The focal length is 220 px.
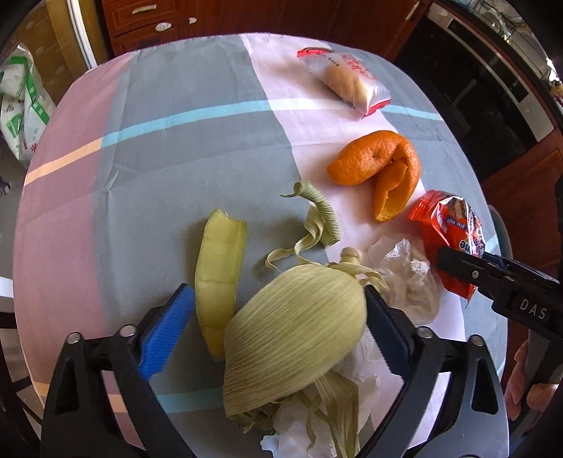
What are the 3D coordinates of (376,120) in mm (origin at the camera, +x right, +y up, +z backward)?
(109, 117, -194)

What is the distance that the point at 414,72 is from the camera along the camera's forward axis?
53.9 centimetres

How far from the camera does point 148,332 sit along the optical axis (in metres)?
0.067

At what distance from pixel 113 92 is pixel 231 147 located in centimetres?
17.3

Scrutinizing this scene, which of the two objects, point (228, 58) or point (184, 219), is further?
point (228, 58)

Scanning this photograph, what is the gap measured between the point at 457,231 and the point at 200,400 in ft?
0.700

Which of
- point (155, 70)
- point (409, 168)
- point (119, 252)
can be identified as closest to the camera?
point (119, 252)

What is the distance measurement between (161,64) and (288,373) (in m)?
0.303

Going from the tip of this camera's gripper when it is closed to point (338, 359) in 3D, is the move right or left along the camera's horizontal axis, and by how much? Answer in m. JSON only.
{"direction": "right", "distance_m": 0.026}

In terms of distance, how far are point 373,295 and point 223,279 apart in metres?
0.081

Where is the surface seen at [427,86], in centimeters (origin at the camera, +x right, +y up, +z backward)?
(56.2, 52.4, -51.7)

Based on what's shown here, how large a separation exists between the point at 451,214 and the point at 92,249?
267 millimetres

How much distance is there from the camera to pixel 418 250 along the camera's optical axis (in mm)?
133

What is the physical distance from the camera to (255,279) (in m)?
0.127

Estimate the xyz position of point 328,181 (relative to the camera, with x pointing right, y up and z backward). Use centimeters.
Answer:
(4.0, 3.6, -15.6)

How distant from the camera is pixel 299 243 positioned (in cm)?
13.2

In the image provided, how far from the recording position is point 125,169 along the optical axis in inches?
5.18

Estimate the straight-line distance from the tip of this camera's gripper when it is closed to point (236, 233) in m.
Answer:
0.040

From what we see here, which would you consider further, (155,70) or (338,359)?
(155,70)

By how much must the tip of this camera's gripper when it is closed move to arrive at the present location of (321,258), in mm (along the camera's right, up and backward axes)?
(30, 16, -8)

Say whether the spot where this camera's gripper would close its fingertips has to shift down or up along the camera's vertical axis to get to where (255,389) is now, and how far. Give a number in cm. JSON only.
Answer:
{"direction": "down", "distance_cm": 3.1}

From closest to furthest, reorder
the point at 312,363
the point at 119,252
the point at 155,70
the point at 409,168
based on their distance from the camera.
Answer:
the point at 312,363
the point at 119,252
the point at 409,168
the point at 155,70

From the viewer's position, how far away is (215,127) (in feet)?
0.508

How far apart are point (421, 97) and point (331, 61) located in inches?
8.12

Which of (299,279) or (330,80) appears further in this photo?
(330,80)

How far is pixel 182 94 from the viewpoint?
6.36 inches

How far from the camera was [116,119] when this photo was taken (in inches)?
5.64
